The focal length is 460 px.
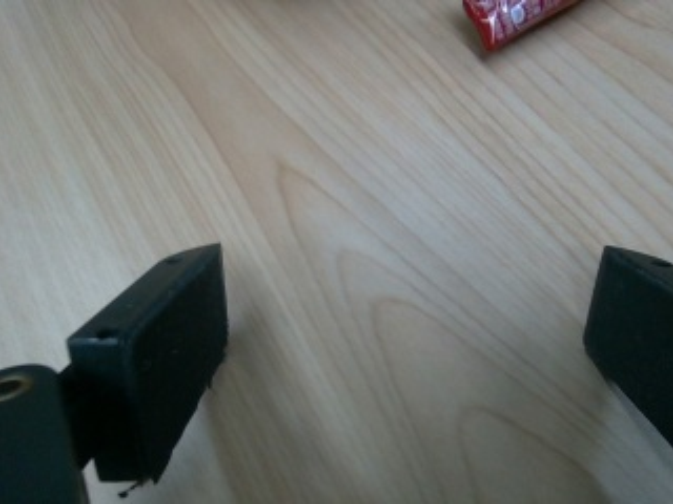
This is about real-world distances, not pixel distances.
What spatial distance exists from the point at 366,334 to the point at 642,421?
0.060 m

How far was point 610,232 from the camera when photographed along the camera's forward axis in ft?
0.362

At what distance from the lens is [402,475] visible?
3.54 inches

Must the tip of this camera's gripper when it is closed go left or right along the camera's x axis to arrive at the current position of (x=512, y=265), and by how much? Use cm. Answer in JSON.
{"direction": "right", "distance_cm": 2.7}

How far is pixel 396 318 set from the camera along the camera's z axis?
0.104 metres

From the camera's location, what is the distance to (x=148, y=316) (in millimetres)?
66

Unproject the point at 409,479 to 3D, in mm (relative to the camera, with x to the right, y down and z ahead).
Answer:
(14, 45, 89)

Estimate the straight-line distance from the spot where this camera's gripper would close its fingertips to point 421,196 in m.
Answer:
0.023

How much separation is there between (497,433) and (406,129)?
8.2cm

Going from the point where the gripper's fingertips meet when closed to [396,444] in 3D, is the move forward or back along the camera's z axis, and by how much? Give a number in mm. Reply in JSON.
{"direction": "back", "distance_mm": 19}

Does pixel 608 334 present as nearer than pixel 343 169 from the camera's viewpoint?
Yes

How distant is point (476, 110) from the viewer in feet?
0.428

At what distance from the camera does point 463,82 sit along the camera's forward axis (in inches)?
5.34

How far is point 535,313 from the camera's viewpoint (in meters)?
0.102

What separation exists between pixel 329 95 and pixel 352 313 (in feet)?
0.226

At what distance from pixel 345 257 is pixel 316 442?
4.2 centimetres

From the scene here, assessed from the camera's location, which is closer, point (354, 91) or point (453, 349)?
point (453, 349)

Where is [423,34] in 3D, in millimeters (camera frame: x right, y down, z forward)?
(28, -71, 147)

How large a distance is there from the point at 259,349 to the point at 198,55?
99 millimetres

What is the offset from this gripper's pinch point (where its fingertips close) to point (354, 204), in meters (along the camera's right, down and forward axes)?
(-0.010, -0.019, 0.007)

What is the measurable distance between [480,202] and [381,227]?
2.7cm

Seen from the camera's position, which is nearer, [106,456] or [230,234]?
[106,456]

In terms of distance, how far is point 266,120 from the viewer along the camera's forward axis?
134 mm

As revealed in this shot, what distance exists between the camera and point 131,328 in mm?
62

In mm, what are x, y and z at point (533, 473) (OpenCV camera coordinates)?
(39, 44, 88)

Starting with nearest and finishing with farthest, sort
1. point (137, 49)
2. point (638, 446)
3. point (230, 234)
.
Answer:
point (638, 446) < point (230, 234) < point (137, 49)

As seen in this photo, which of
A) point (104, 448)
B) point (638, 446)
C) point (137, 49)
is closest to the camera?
point (104, 448)
